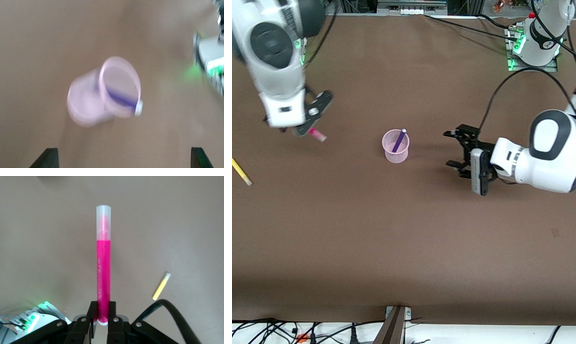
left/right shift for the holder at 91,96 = left 6.7 cm
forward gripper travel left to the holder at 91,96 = 19.9 cm
